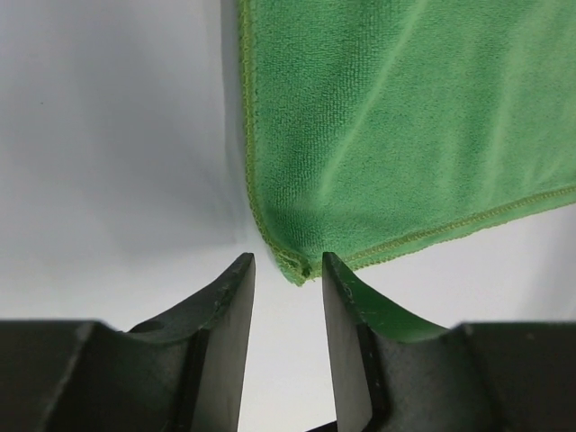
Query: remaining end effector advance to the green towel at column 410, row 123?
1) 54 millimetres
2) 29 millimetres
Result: 1) 54 millimetres
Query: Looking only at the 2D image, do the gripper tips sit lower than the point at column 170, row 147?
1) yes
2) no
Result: 1) yes
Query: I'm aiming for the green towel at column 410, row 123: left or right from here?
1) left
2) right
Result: 2) right
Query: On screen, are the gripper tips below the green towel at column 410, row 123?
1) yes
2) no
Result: 1) yes
